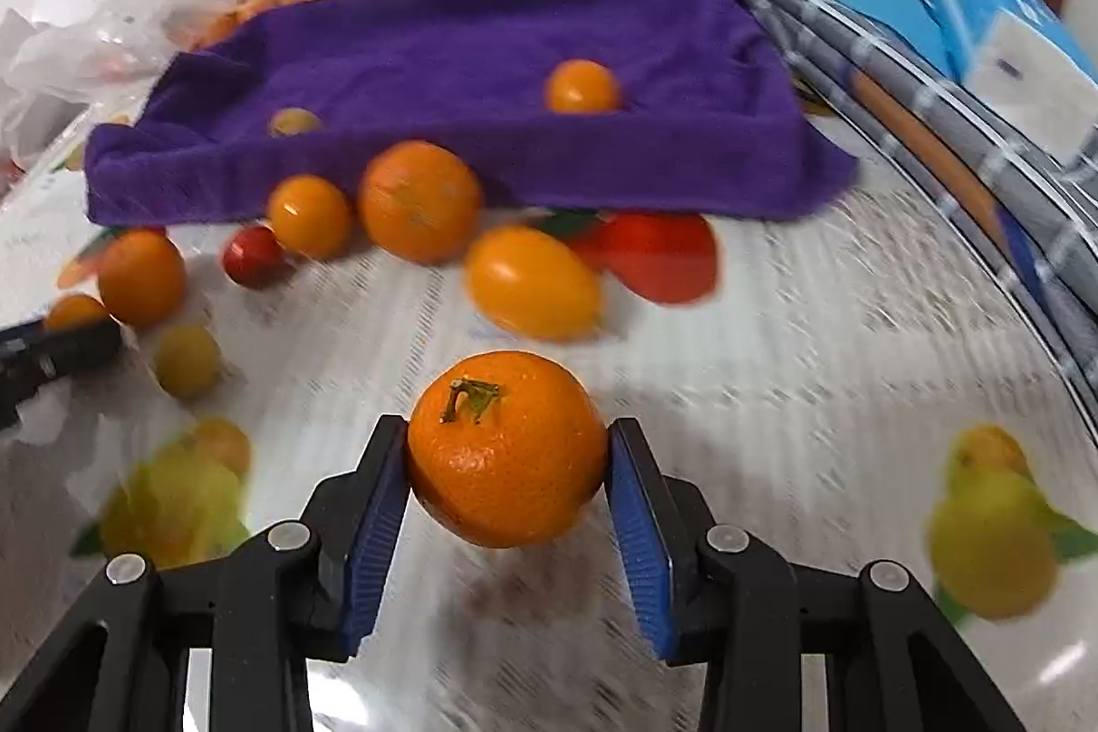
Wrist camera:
Assuming they are the same real size, which would fill less of this camera's frame, the orange located at (505,436) or the small red fruit located at (253,256)?
the small red fruit

If the camera's far clipping plane were pulled steadily inward, which of the orange located at (505,436) or the small red fruit located at (253,256) would get clipped first?
the small red fruit

After a left-right flip of the image, is the orange located at (505,436) to the left or right of the small red fruit located at (253,256)?
left

Would you need to add to the small red fruit located at (253,256)'s x-coordinate to reach the centre's x?
yes

Looking from the bottom of the picture upward, is the orange located at (505,436) seen later than the small red fruit located at (253,256)?
no

If you read the image row by row starting at the bottom edge, which of the small red fruit located at (253,256) or the orange located at (505,436) comes up first?
the orange

